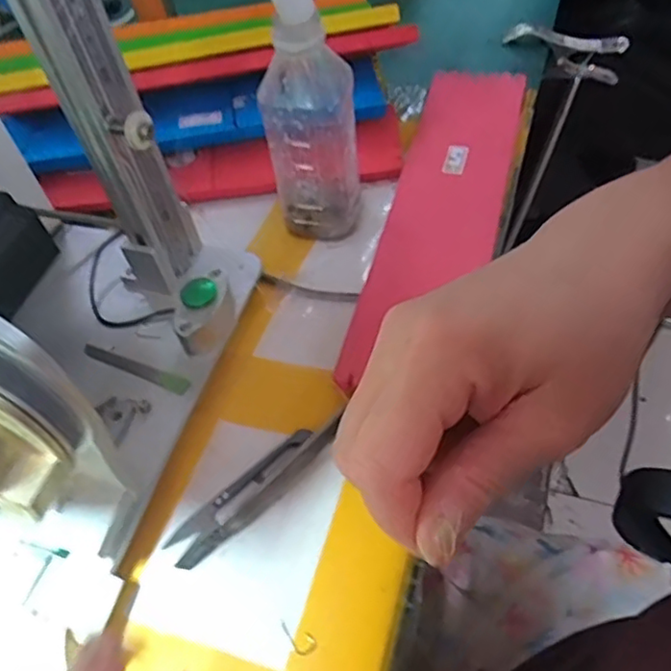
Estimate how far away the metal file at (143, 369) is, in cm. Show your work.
Edges: (84, 347), (188, 389)
Actual span ~ 7.2 cm
Apparent span = sqrt((188 - 84)**2 + (389 - 347)**2) = 112 px
Focal length ~ 630 px
Depth = focal length * actual span / apparent span = 630 * 7.2 / 112 = 40.5 cm
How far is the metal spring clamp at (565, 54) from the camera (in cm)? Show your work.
Edges: (505, 34), (624, 52)
Actual span ~ 11.6 cm
Apparent span = sqrt((624 - 505)**2 + (52 - 34)**2) = 120 px
Depth = focal length * actual span / apparent span = 630 * 11.6 / 120 = 60.9 cm
